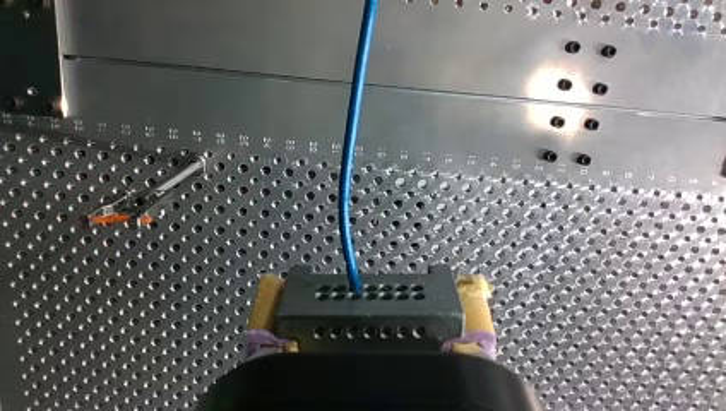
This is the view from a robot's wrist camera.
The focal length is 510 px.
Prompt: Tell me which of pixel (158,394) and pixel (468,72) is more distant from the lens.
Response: Pixel (158,394)

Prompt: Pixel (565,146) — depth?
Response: 45.0 centimeters

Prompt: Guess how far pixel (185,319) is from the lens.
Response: 49.9 centimeters

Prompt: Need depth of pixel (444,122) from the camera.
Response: 44.3 centimeters

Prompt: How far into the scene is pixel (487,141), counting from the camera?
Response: 44.9 centimeters

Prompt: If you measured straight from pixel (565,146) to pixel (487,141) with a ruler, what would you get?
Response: 6.9 centimeters

